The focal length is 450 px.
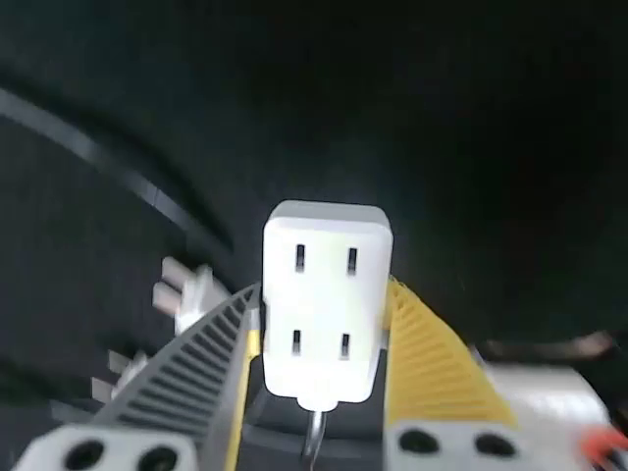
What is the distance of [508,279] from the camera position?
0.195m

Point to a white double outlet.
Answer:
[325, 244]

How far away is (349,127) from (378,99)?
0.014 metres

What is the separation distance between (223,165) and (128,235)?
5.0 cm

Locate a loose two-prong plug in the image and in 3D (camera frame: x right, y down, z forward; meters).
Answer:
(184, 287), at (-0.048, 0.024, 0.180)

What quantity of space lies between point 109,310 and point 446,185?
152 millimetres

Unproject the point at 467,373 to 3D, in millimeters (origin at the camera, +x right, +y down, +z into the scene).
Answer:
(34, 30, 92)

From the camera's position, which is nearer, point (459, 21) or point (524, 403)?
point (459, 21)

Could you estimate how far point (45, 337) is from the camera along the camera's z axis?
0.203m

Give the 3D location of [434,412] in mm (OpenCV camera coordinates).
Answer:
(24, 34, 83)

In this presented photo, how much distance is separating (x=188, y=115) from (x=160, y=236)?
0.052 meters

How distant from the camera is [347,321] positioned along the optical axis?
0.120 meters

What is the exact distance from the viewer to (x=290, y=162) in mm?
168

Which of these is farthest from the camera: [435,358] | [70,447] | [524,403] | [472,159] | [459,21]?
[524,403]

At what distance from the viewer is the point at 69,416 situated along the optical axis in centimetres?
22.7

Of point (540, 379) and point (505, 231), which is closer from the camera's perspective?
point (505, 231)

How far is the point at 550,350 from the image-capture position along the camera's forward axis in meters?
0.216

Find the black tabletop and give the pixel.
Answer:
(472,119)

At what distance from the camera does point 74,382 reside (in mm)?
216

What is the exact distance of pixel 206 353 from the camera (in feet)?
0.321
